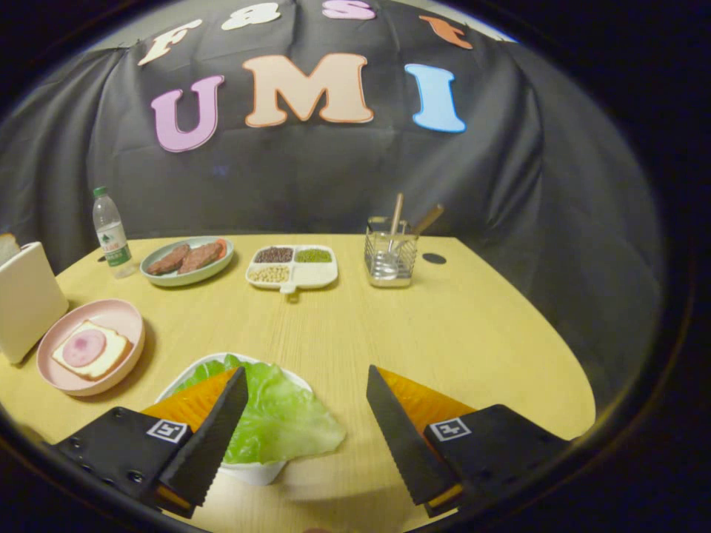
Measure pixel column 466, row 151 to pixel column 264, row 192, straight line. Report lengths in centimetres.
Roughly 62.0 centimetres.
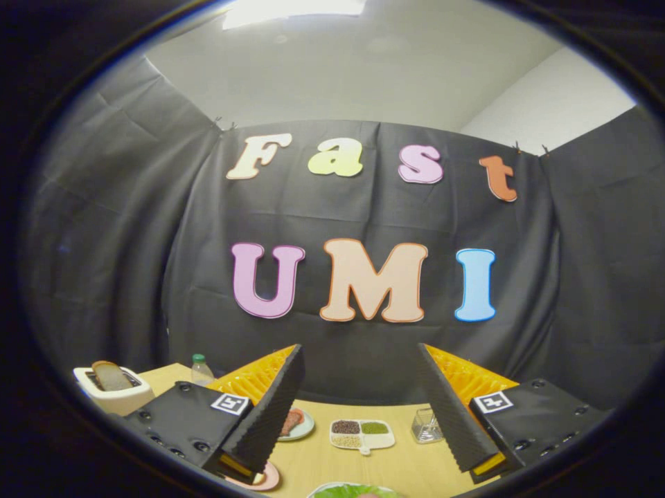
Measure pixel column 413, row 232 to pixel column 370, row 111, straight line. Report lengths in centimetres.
Roughly 206.9 centimetres.
